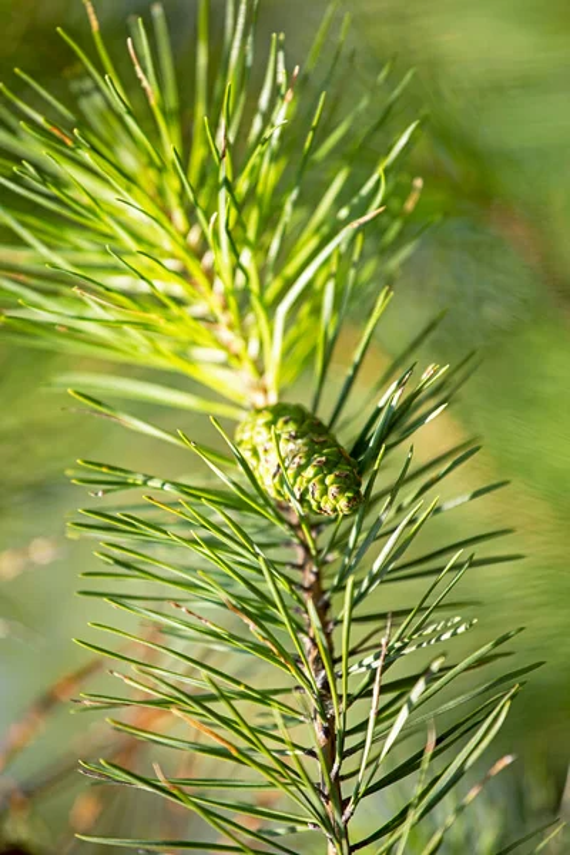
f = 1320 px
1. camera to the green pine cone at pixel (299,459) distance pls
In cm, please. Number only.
29.4
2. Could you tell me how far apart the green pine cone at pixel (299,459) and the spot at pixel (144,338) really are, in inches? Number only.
2.4
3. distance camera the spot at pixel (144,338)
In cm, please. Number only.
33.2
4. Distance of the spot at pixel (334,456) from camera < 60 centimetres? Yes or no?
yes
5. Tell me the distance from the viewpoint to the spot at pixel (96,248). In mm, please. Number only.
345
